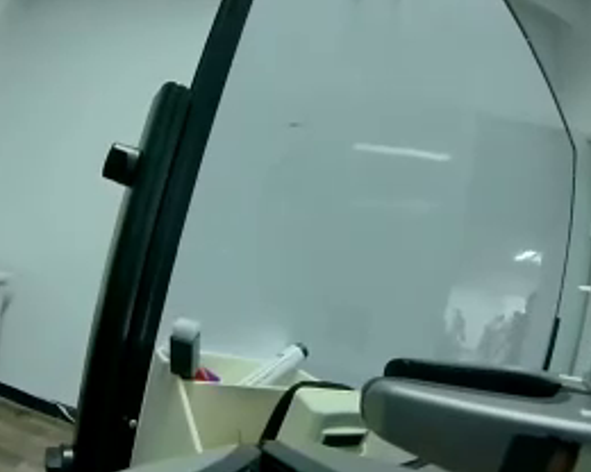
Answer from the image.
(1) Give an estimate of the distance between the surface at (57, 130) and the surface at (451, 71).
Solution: 184 centimetres
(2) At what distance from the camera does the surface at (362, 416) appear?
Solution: 14 centimetres
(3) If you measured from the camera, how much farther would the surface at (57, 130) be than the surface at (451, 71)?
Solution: 110 centimetres
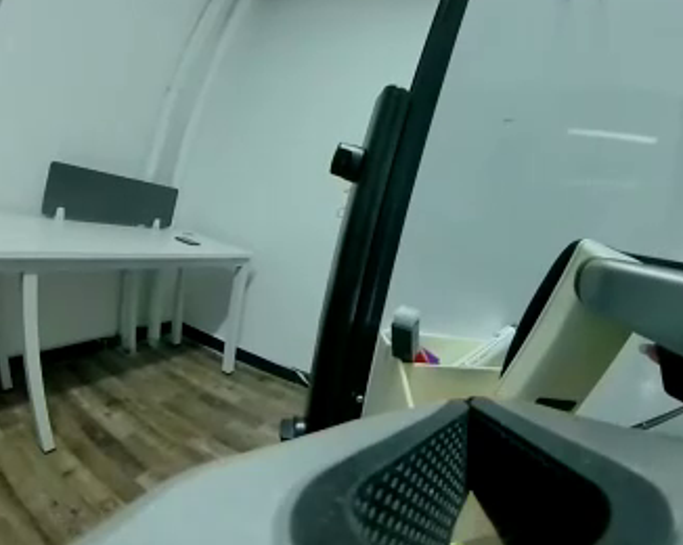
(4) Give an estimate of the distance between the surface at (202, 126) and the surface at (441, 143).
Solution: 220 centimetres
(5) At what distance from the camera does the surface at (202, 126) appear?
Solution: 199 centimetres
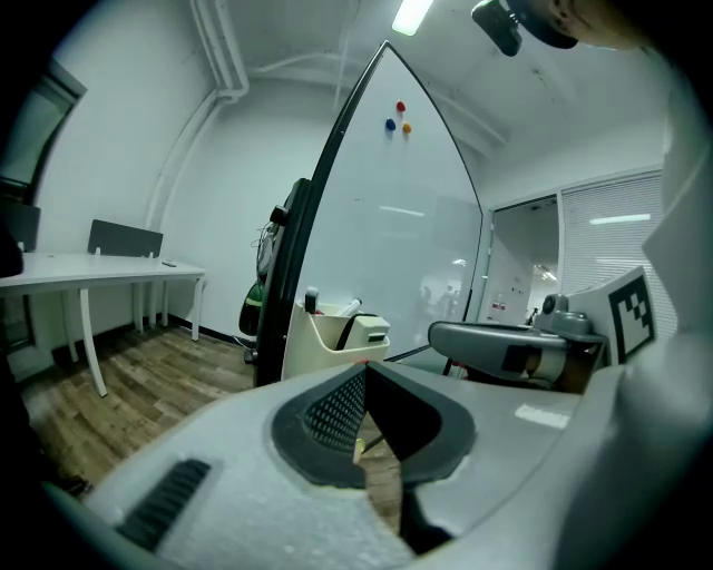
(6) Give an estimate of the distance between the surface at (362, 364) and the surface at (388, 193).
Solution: 32 centimetres
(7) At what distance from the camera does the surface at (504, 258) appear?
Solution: 178 centimetres
